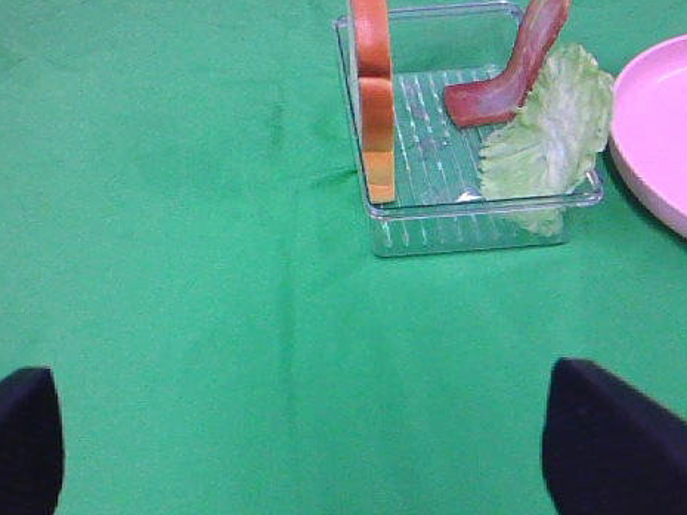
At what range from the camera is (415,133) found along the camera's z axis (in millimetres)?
511

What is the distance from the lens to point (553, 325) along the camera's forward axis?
420mm

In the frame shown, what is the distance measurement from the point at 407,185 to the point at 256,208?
100 millimetres

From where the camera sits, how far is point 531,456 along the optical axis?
0.374 metres

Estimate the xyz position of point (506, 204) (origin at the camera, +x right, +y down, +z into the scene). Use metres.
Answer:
(0.090, -0.030, 0.411)

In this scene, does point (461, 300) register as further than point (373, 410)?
Yes

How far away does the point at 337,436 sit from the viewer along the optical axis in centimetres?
37.6

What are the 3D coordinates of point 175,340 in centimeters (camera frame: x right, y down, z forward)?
(-9.5, 4.6, 40.7)

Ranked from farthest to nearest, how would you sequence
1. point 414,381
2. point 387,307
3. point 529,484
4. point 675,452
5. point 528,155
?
point 528,155 → point 387,307 → point 414,381 → point 529,484 → point 675,452

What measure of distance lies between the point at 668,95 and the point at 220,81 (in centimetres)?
32.1

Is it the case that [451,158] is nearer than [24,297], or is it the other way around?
[24,297]

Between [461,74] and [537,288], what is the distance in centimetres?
19.7

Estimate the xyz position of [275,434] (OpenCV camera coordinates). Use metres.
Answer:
(-0.035, 0.090, 0.375)

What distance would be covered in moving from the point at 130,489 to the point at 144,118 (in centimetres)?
27.0

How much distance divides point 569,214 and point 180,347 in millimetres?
235

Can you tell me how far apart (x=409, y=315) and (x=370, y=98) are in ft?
0.411

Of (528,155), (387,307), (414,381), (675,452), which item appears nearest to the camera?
(675,452)

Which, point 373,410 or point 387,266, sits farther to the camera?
point 387,266

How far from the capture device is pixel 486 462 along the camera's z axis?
371 mm

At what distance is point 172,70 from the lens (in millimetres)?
551

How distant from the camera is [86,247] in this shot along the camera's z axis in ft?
1.460

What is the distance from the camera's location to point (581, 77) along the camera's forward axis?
1.427 ft

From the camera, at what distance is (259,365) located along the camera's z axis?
399 mm
